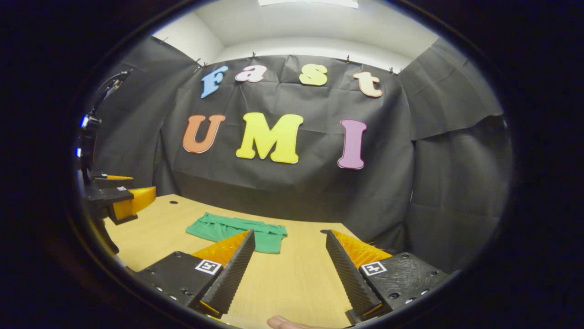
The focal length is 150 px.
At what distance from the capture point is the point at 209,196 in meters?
0.760

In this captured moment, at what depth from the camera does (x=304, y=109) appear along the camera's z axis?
31.00 inches

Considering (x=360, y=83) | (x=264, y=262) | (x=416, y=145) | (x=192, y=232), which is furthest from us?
(x=360, y=83)

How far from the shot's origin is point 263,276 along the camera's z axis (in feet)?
0.946

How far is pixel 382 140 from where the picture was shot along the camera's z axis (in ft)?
2.405

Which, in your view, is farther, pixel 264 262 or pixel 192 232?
pixel 192 232

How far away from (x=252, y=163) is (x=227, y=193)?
0.796ft

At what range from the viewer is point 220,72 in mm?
831

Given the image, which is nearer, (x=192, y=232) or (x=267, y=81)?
(x=192, y=232)

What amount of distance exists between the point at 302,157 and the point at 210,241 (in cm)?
61.4

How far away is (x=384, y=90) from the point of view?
2.398ft

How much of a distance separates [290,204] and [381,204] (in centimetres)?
52.1

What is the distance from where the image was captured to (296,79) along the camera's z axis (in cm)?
81.5

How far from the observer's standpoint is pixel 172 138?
2.406ft

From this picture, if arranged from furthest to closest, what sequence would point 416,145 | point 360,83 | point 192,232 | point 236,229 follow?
point 360,83
point 416,145
point 236,229
point 192,232

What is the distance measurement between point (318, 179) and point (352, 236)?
37.8cm

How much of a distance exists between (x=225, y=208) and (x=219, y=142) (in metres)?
0.446

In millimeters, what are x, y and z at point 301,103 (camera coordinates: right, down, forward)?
(47, -439, 794)

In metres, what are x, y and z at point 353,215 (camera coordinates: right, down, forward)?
(0.350, 0.306, 0.756)

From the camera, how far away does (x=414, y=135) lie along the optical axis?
650mm

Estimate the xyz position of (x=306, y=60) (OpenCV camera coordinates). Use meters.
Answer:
(0.102, -0.969, 0.837)

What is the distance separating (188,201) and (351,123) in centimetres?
111.4

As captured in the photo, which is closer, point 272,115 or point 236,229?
point 236,229
